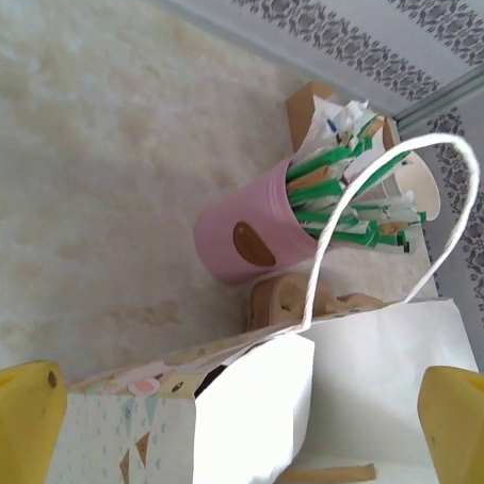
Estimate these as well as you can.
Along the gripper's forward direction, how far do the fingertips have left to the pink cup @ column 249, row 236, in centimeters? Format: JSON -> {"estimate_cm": 31}
